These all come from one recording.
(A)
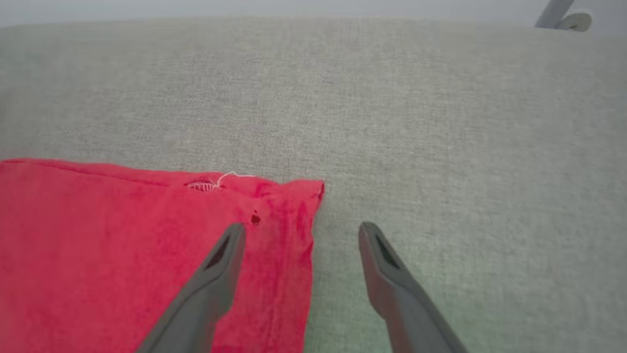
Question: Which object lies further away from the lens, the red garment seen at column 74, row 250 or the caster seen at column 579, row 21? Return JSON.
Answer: {"estimate": "caster"}

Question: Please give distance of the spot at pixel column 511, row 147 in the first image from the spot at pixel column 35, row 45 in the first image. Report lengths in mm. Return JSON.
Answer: {"estimate_mm": 436}

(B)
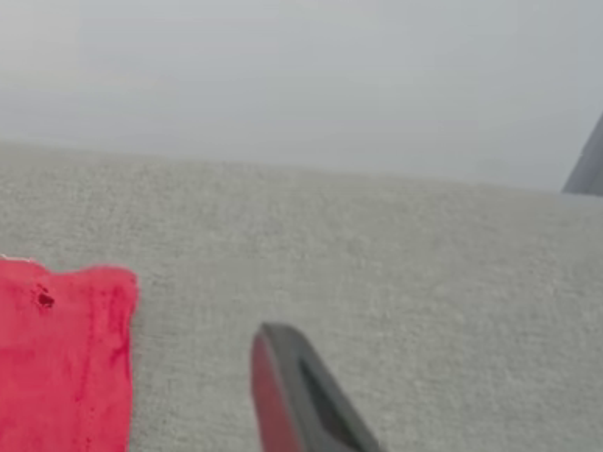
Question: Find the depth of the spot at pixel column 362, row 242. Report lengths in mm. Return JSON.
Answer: {"estimate_mm": 356}

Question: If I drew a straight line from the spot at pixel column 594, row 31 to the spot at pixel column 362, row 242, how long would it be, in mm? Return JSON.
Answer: {"estimate_mm": 278}

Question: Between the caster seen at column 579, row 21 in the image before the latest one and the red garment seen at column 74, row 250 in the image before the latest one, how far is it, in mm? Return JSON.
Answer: {"estimate_mm": 677}

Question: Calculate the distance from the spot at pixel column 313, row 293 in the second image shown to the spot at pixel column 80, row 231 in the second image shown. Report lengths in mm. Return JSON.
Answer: {"estimate_mm": 100}

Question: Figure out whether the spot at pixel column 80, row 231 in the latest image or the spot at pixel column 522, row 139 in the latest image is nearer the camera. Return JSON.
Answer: {"estimate": "spot at pixel column 80, row 231 in the latest image"}

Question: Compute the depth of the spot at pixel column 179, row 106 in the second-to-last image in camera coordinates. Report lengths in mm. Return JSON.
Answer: {"estimate_mm": 205}

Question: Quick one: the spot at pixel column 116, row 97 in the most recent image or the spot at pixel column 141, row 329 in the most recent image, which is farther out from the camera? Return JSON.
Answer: {"estimate": "spot at pixel column 116, row 97 in the most recent image"}

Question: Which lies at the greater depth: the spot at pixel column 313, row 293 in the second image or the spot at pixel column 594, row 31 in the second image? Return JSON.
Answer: {"estimate": "spot at pixel column 594, row 31 in the second image"}

